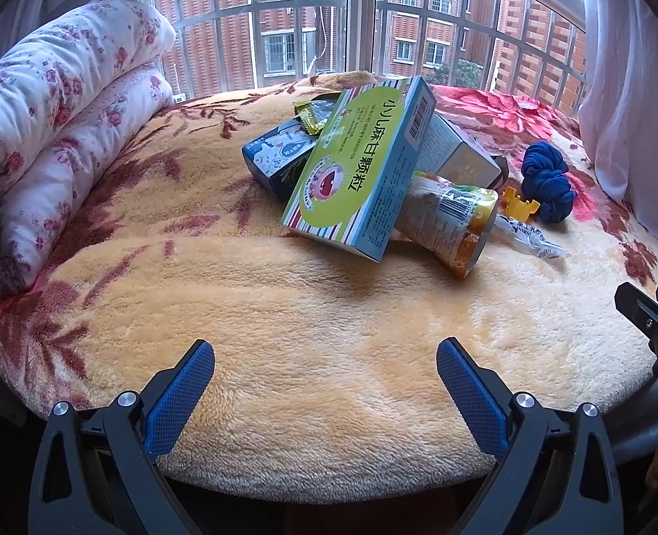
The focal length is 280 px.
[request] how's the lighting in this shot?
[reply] Bright daylight from the window
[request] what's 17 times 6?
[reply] 17 times 6 is 102.
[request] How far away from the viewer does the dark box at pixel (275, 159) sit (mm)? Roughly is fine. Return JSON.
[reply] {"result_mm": 229}
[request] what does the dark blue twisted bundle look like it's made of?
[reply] It looks like yarn or some other soft cord.
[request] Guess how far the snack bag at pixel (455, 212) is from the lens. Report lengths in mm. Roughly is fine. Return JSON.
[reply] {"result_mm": 169}
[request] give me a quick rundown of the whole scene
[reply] Two gripper jaws with blue pads reach in from the bottom over a fuzzy, floral-patterned blanket. A pile of boxes and packages sits toward the back, with a dark blue bundle to the right. Behind it there's a barred window looking out on brick buildings, with rolled floral bedding on the left and a pale curtain on the right.
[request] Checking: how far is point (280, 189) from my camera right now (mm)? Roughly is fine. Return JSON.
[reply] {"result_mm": 248}
